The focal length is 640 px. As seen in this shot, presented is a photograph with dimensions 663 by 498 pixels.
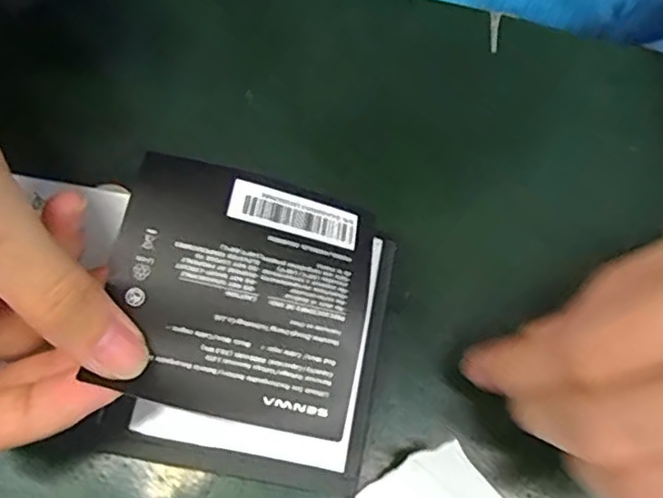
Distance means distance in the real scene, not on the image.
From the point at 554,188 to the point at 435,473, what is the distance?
140 mm

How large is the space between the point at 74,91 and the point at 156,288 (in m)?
0.12

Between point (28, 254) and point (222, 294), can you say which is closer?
point (28, 254)

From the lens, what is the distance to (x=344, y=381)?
0.20 metres

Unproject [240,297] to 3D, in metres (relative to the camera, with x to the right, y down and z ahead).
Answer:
(-0.028, 0.015, 0.195)

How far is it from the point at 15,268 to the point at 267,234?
7.3cm

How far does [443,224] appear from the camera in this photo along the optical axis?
29.0cm

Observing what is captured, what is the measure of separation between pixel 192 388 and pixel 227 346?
0.02 meters

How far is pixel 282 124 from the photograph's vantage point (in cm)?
29.8

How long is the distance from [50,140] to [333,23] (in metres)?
0.13

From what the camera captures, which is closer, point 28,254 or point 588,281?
point 28,254

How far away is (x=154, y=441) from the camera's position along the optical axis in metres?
0.21

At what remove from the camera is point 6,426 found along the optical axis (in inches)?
6.84

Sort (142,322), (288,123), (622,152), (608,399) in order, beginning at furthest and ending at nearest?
(288,123) > (622,152) > (142,322) > (608,399)

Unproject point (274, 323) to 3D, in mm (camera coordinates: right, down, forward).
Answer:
(-17, 23, 196)

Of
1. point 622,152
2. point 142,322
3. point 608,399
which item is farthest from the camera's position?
point 622,152

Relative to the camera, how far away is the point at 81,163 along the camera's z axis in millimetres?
277

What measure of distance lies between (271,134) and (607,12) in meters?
0.16

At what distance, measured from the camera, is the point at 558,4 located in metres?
0.29

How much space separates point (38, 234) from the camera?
0.540ft

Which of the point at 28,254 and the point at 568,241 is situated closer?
the point at 28,254

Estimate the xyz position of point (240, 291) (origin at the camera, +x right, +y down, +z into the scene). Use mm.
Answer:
(-28, 13, 196)

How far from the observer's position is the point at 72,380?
0.596 feet
